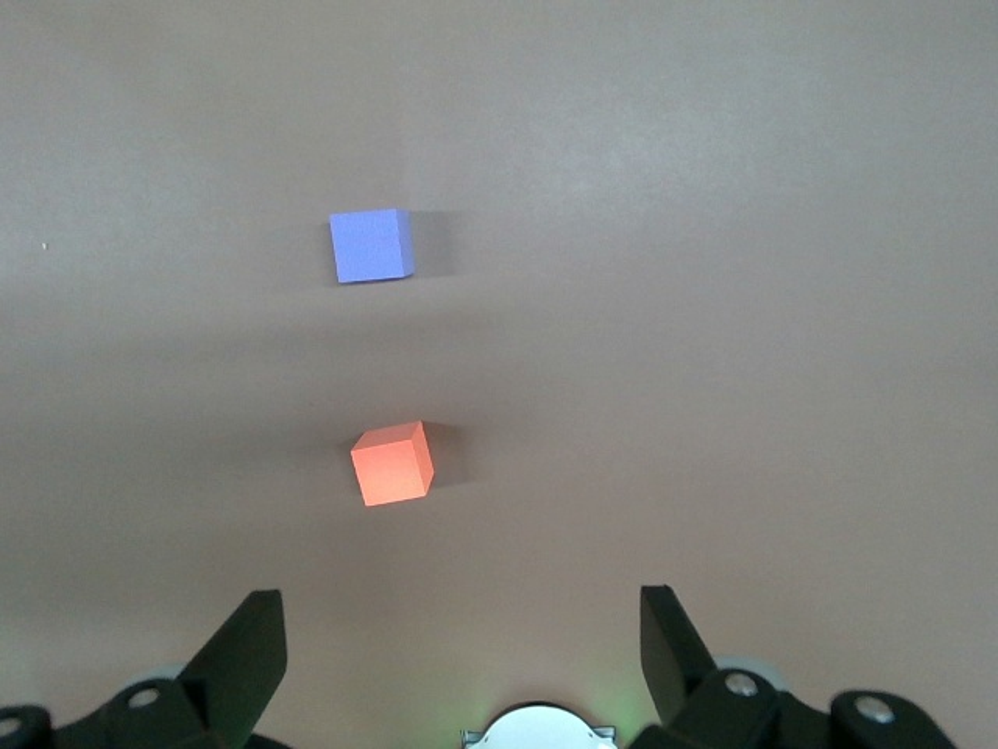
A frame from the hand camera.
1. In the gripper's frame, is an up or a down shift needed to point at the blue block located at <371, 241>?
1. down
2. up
2.
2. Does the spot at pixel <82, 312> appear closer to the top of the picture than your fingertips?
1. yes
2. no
1.
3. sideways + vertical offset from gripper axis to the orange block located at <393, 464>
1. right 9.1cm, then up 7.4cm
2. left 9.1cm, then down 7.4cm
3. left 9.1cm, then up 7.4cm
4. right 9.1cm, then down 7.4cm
2.
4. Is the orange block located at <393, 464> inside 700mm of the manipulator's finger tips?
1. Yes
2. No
1.
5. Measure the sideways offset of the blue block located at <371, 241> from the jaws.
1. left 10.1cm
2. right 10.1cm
1.
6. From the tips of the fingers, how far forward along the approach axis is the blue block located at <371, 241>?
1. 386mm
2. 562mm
1.
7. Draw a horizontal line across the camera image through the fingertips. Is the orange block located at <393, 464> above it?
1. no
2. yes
2.
